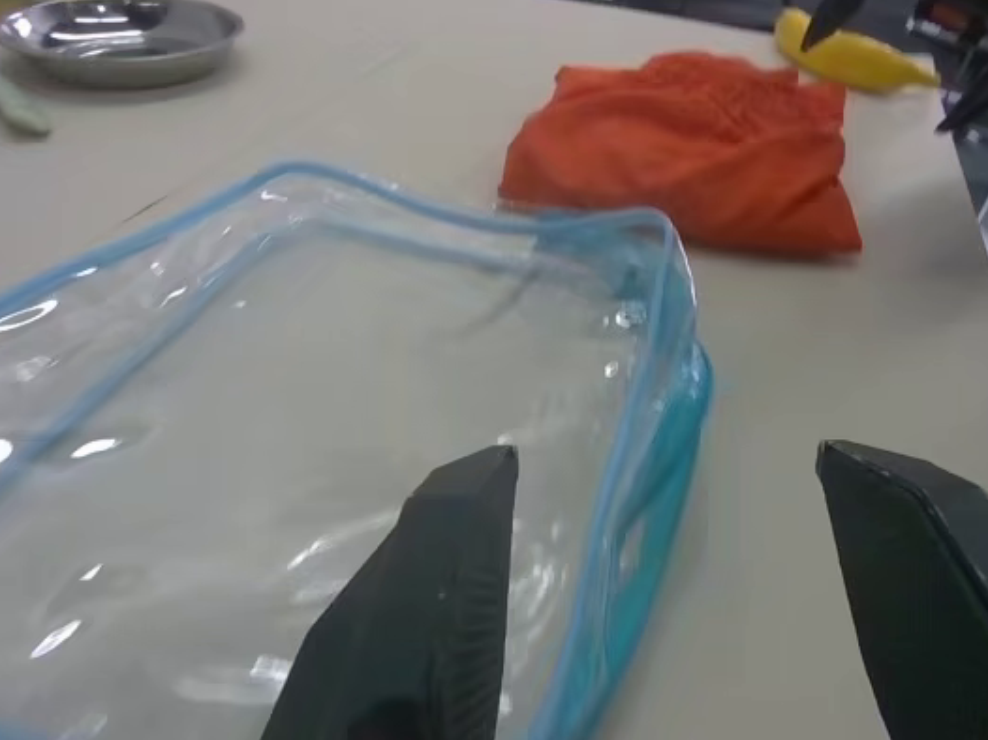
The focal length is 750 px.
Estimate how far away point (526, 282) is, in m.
0.325
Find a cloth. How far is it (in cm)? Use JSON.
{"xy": [720, 141], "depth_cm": 40.2}
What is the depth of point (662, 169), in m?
0.373
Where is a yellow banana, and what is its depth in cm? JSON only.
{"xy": [853, 61], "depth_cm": 58.5}
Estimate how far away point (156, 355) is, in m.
0.268
